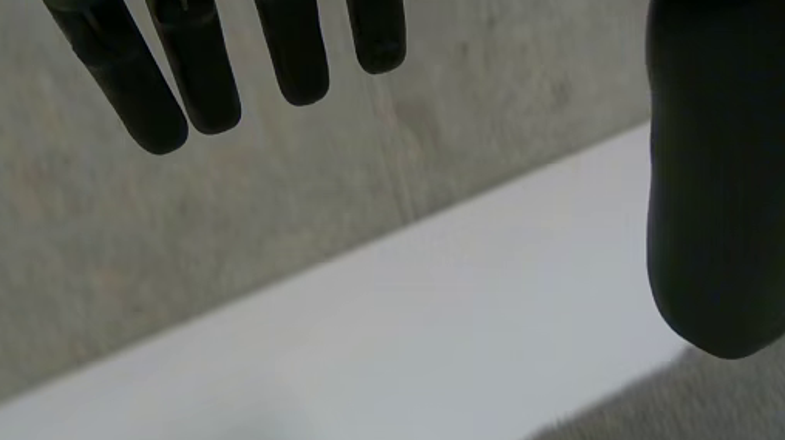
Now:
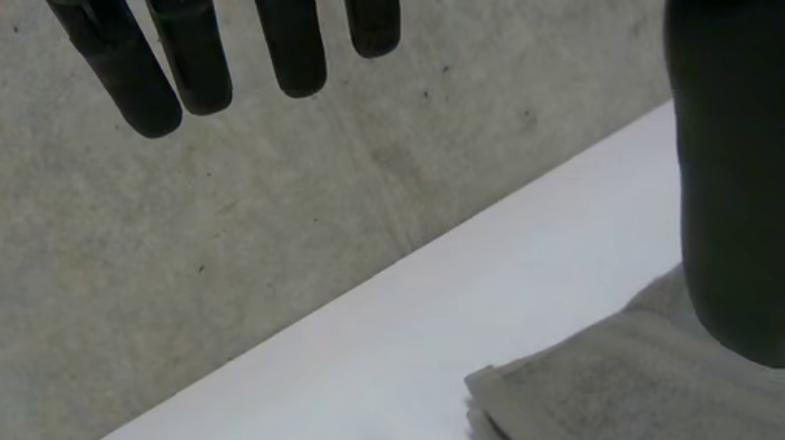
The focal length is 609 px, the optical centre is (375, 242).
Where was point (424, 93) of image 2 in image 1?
[463, 46]
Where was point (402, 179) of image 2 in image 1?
[421, 140]
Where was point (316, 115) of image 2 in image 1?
[341, 48]
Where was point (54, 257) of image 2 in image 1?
[4, 169]
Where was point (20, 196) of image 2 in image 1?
out of view
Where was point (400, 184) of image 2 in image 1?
[418, 145]
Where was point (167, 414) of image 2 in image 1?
[124, 373]
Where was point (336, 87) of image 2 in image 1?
hidden
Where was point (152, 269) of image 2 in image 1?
[123, 201]
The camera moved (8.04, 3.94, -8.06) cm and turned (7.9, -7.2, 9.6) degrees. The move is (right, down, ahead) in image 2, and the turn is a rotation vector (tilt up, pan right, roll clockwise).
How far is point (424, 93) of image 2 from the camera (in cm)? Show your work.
Match in image 1: (463, 46)
Lens distortion: small
With the camera's turn undone = (463, 46) rotated by (-7.9, 7.2, -9.6) degrees = (511, 114)
Shift in x = 511 − 424 = 87 px
Pixels from centre = 511 − 375 = 136 px
Depth = (focal length × move right − pixels from centre × move ahead) ÷ shift = (609 × 8.04 − 136 × (-8.06)) ÷ 87 = (4896.36 − (-1096.16)) ÷ 87 = 5992.52 ÷ 87 = 68.9 cm
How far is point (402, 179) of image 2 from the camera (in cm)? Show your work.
Match in image 1: (421, 140)
Lens distortion: small
With the camera's turn undone = (421, 140) rotated by (-7.9, 7.2, -9.6) degrees = (487, 211)
Shift in x = 487 − 402 = 85 px
Pixels from centre = 487 − 375 = 112 px
Depth = (focal length × move right − pixels from centre × move ahead) ÷ shift = (609 × 8.04 − 112 × (-8.06)) ÷ 85 = (4896.36 − (-902.72)) ÷ 85 = 5799.08 ÷ 85 = 68.2 cm
